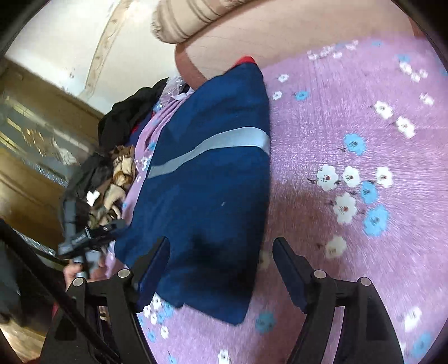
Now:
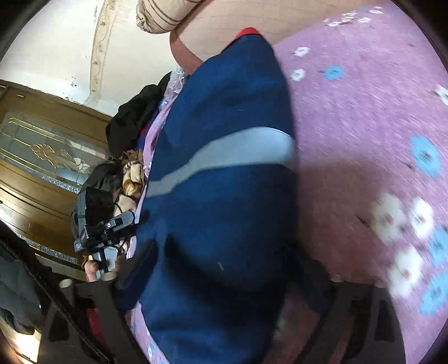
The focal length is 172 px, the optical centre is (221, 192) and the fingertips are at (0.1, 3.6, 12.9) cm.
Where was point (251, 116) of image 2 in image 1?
[242, 121]
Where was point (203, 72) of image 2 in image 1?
[211, 84]
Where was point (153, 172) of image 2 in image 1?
[155, 159]
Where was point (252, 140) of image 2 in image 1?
[242, 134]
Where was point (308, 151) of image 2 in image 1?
[278, 144]
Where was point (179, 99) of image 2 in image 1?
[186, 103]
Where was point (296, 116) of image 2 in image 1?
[272, 123]
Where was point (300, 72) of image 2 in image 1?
[279, 94]
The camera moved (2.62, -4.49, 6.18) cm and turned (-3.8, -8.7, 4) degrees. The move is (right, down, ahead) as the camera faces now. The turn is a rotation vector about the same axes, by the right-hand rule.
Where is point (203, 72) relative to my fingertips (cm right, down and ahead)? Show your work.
Match in image 1: (211, 84)
Lens distortion: noticeable, but triangulation still works here
Without the rotation = (211, 84) rotated by (3.8, 8.7, -4) degrees = (229, 68)
Parallax in x = 229 − 203 = 26 px
Pixels from centre = 229 − 221 = 8 px
Depth = (focal length × move right − pixels from centre × move ahead) / parallax = (172 × 2.62 − 8 × 6.18) / 26 = (450.64 − 49.44) / 26 = 401.2 / 26 = 15.4 cm
Right of the camera ≈ -1.9 cm
Down from the camera ≈ -13.1 cm
From the fingertips = (right, down, depth) − fingertips = (-1.9, -13.1, 15.4) − (0.1, 3.6, 12.9) = (-2.0, -16.7, 2.5) cm
Between the fingers? no
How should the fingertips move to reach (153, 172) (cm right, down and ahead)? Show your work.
Match in image 1: (155, 159)
Lens distortion: small
Without the rotation = (155, 159) rotated by (3.8, 8.7, -4) degrees = (180, 152)
Parallax in x = 180 − 153 = 27 px
Pixels from centre = 180 − 221 = -41 px
Depth = (focal length × move right − pixels from centre × move ahead) / parallax = (172 × 2.62 − (-41) × 6.18) / 27 = (450.64 − (-253.38)) / 27 = 704.02 / 27 = 26.1 cm
Right of the camera ≈ -10.9 cm
Down from the camera ≈ -3.2 cm
From the fingertips = (right, down, depth) − fingertips = (-10.9, -3.2, 26.1) − (0.1, 3.6, 12.9) = (-11.0, -6.8, 13.2) cm
Between the fingers? no
